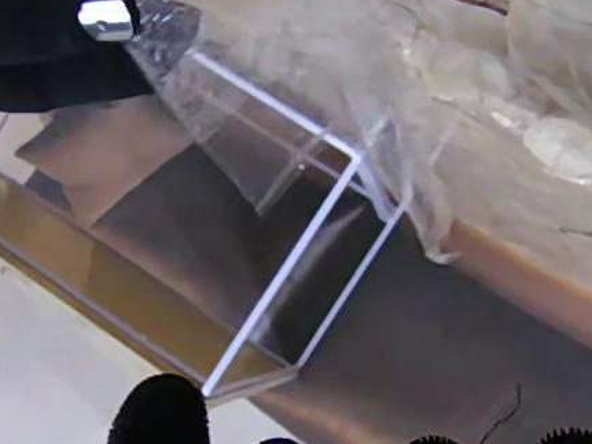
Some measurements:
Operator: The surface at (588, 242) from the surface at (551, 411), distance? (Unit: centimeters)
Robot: 16.0 cm
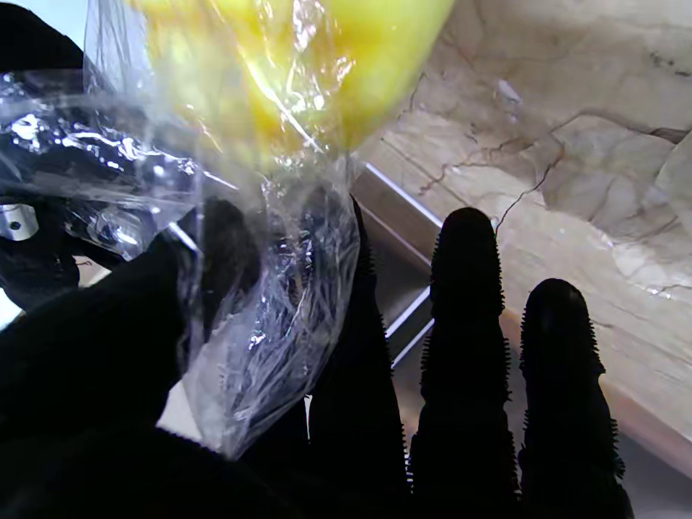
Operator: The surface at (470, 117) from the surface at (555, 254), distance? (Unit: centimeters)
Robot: 11.6 cm
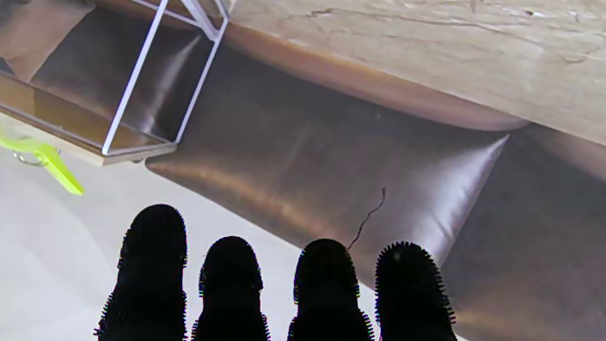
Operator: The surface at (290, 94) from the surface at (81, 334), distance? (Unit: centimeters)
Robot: 40.4 cm
